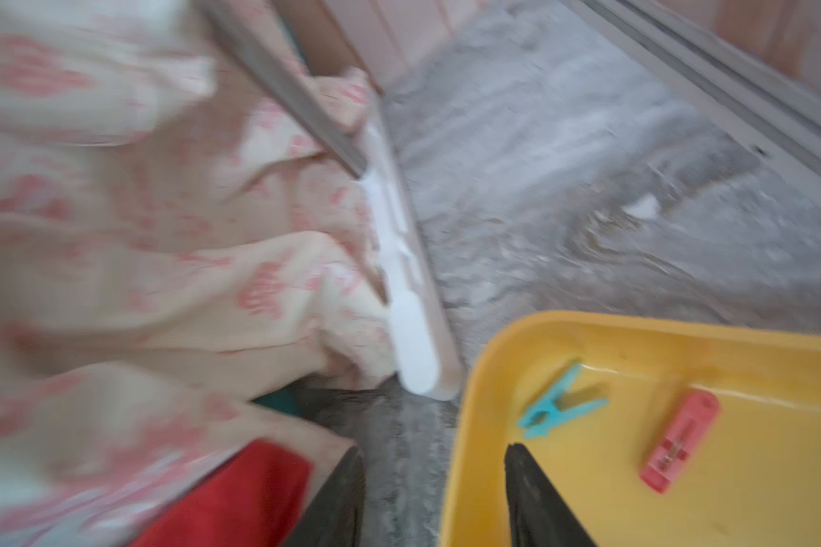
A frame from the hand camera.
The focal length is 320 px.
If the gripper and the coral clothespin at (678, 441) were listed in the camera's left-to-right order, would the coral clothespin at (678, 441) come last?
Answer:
Yes
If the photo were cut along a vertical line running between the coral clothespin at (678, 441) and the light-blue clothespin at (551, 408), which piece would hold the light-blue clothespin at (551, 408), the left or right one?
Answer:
Left
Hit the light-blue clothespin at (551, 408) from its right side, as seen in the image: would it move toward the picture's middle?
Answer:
Yes
